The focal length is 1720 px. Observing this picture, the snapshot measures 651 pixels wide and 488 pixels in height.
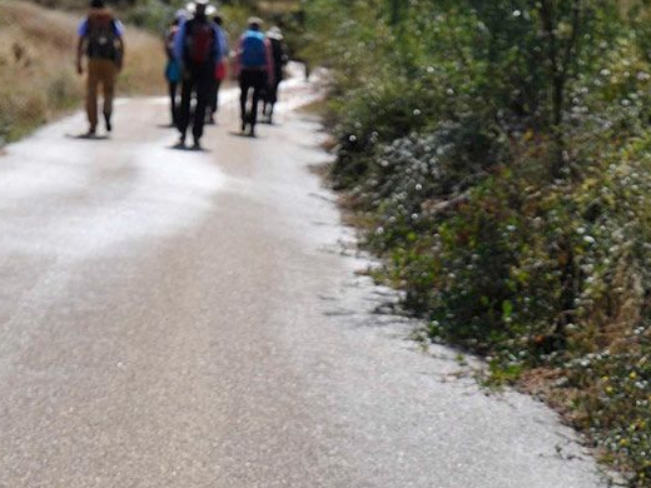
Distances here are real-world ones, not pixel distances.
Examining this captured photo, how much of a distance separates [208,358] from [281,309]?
1800mm

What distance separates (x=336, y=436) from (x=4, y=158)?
1239 centimetres

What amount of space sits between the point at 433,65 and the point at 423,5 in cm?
67

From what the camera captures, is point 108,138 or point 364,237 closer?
point 364,237

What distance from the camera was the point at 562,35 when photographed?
14.2 m

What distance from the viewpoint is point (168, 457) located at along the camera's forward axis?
7.59 meters

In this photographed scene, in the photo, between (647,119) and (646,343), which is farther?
(647,119)

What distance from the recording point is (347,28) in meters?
26.9

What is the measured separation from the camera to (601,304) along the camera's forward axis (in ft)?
35.5

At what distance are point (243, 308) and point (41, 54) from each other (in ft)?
84.6

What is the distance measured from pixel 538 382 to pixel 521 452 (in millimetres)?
1887

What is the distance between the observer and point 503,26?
46.9 feet

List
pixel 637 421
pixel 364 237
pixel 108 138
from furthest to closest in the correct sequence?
pixel 108 138
pixel 364 237
pixel 637 421

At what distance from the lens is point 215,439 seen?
26.0 feet

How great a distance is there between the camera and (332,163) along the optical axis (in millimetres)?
22575

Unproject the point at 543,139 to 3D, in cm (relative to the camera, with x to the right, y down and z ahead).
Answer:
(171, -82, 1344)

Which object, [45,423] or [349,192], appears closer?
[45,423]

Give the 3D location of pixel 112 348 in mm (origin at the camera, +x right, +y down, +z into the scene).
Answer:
(-1182, 582, 9697)

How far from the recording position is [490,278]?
11850mm

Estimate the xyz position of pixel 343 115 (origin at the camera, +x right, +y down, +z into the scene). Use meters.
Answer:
(0.24, -1.70, 22.86)

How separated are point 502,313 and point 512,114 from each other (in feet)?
14.7

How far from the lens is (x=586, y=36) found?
1423 centimetres

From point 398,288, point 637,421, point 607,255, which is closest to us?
point 637,421
